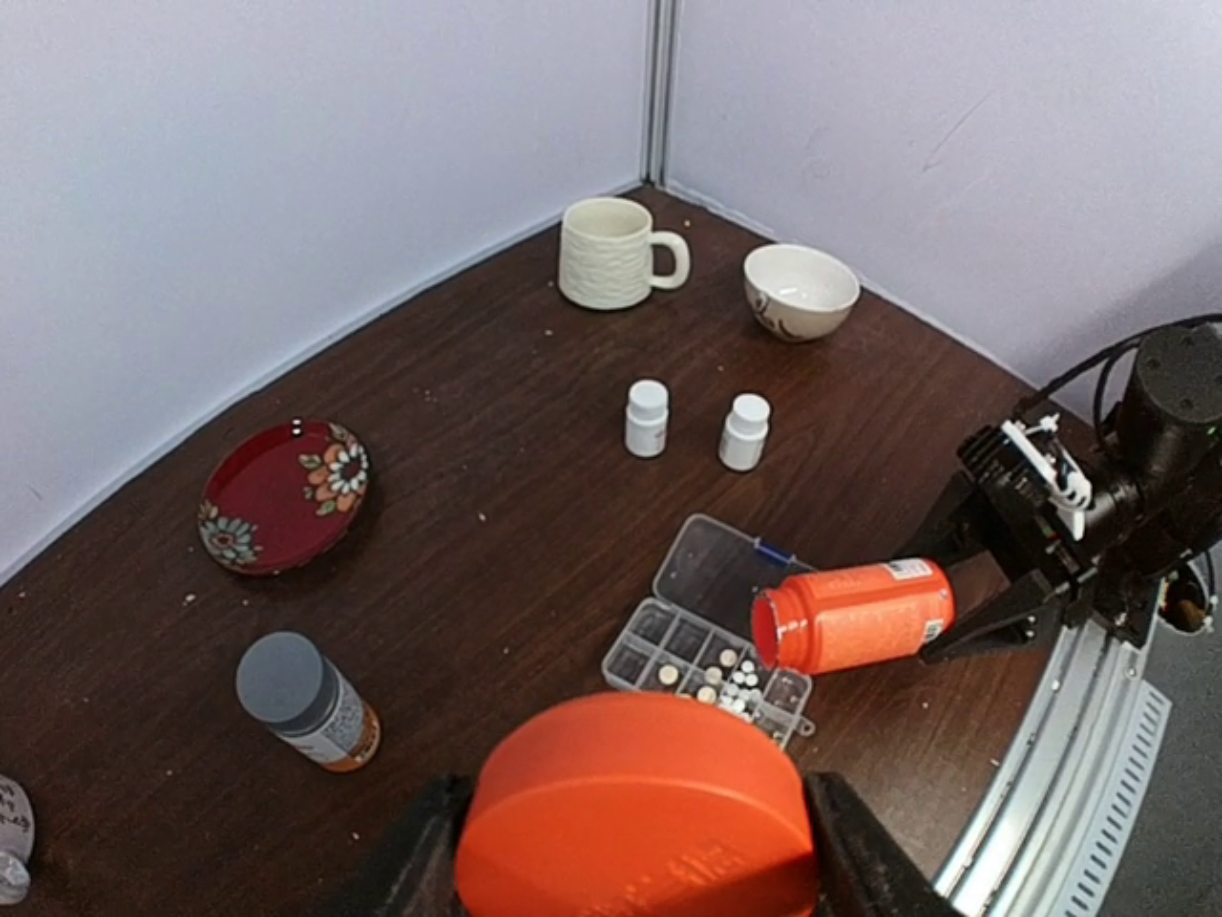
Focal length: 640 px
**Question:** Which vertical edge of the picture, right or left, is nearest to the orange bottle at (x=860, y=616)?
1. right
2. left
**Answer:** 1

**Question:** A point one quarter of the way from the cream mug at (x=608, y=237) toward the orange bottle at (x=860, y=616) lies on which side of the cream mug, right or left?
1. right
2. left
**Answer:** 1

**Question:** Turn the image a quarter turn counterclockwise. Which of the cream mug or the orange bottle at (x=860, y=616) would then be further left?
1. the cream mug
2. the orange bottle
**Answer:** 1

**Question:** If I flick the flowered red plate at (x=287, y=495) sideways toward whichever left-or-right border of the image is farthest, does it go right or left?
1. right
2. left
**Answer:** 1

